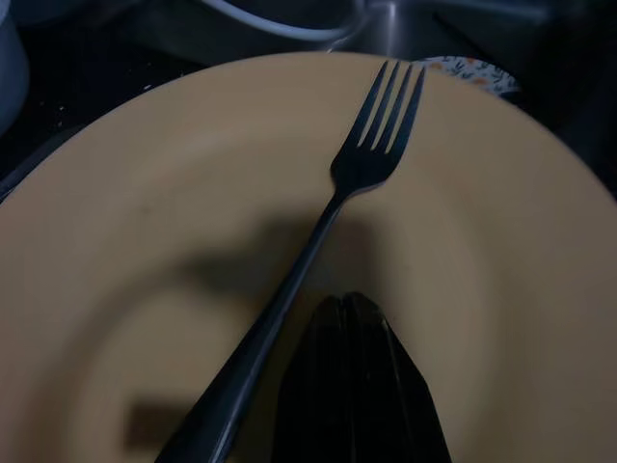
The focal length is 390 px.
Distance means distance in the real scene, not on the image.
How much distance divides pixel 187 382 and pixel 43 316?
4.6 centimetres

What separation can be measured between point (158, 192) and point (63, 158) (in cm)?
3.1

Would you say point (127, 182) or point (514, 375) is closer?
point (514, 375)

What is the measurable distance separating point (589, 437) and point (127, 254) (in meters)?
0.135

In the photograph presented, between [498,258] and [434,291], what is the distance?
0.022m

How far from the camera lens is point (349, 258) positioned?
0.391ft

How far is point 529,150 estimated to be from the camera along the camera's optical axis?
0.121 metres

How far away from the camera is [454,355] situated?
10.5 centimetres

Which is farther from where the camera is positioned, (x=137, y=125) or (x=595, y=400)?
(x=137, y=125)

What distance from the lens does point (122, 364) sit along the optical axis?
0.353 feet

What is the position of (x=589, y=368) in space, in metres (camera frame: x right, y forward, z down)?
(0.066, 0.093, 0.033)

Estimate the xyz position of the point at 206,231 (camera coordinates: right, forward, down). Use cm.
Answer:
(-3.5, 13.0, 0.1)

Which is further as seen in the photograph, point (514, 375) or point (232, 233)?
point (232, 233)

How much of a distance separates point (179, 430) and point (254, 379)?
19 mm

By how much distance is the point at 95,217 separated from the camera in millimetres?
127

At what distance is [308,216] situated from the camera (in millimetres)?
128

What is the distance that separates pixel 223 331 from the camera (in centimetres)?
10.9

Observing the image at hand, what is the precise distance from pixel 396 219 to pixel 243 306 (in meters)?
0.055

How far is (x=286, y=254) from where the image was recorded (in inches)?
4.79

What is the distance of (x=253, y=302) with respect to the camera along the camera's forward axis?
0.372 ft

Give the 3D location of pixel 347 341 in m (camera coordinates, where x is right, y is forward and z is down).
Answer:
(0.007, 0.082, 0.024)
